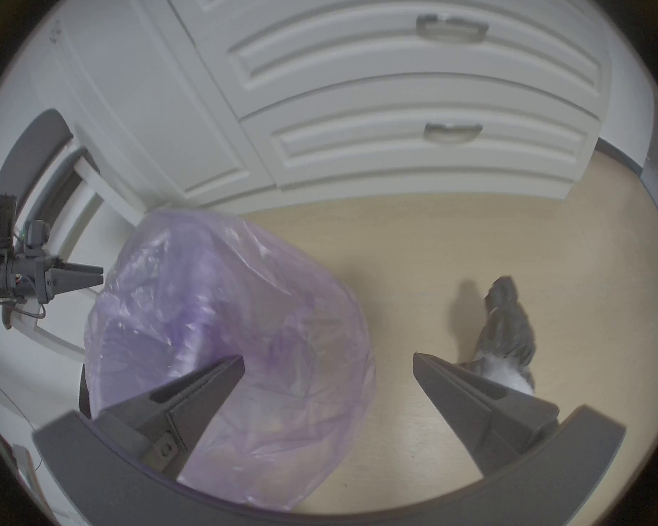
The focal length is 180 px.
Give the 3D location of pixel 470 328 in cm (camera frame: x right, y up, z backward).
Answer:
(22.3, -10.1, -23.8)

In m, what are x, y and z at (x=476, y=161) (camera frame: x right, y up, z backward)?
(0.303, 0.209, -0.289)

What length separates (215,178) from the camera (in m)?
0.44

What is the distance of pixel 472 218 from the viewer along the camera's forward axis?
335 mm

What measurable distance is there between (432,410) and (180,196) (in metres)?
0.84

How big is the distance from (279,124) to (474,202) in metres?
0.46

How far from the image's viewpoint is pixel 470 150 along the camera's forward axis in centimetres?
27.4

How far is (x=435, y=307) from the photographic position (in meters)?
0.27

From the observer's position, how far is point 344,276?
1.155 feet

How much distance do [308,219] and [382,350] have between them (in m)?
0.35

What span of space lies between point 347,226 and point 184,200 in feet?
1.84

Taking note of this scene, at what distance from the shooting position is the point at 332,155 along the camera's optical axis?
35.4 centimetres

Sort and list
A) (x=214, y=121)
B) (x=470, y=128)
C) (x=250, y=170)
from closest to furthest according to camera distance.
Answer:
(x=470, y=128) < (x=214, y=121) < (x=250, y=170)

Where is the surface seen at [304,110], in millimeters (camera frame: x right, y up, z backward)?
(-43, 276, -276)

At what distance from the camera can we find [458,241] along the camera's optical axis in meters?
0.32

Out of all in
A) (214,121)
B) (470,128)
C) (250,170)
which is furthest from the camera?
(250,170)

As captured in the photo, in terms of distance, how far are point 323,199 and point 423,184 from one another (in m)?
0.25

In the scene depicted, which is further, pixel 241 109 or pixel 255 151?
pixel 255 151

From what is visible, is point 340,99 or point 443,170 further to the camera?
point 443,170

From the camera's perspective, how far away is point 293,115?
28.4cm

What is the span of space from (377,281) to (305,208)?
0.29 metres

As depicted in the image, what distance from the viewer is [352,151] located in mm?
338

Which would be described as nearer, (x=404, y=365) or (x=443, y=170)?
(x=404, y=365)
